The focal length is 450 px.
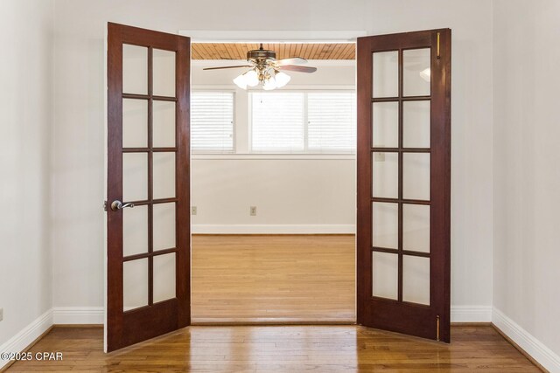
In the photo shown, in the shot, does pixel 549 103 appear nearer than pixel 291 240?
Yes

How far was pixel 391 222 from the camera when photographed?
3.35m

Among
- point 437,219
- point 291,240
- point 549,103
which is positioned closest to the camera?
point 549,103

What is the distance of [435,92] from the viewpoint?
10.2 feet

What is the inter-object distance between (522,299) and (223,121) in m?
5.34

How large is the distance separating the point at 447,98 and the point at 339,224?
4363 mm

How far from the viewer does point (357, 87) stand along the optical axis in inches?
132

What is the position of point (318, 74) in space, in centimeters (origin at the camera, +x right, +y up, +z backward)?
(64, 183, -731)

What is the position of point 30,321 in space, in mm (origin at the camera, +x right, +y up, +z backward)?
(-1714, -930, -3074)

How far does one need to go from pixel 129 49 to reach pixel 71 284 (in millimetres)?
1817

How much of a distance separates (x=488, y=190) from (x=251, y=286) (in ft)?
7.79

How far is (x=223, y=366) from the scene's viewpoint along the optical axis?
9.06 feet

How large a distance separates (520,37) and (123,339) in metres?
3.36

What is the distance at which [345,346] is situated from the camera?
10.0ft

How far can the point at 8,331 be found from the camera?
9.12ft

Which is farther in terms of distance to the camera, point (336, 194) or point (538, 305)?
point (336, 194)

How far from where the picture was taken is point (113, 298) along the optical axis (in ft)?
9.73

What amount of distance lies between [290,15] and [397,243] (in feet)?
6.36

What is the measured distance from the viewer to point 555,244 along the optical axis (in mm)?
2607

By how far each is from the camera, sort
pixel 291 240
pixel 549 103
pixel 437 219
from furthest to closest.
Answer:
pixel 291 240 → pixel 437 219 → pixel 549 103

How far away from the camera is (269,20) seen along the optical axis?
138 inches

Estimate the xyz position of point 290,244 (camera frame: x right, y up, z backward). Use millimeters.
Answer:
(161, -851, -6605)

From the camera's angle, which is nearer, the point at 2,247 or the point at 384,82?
the point at 2,247
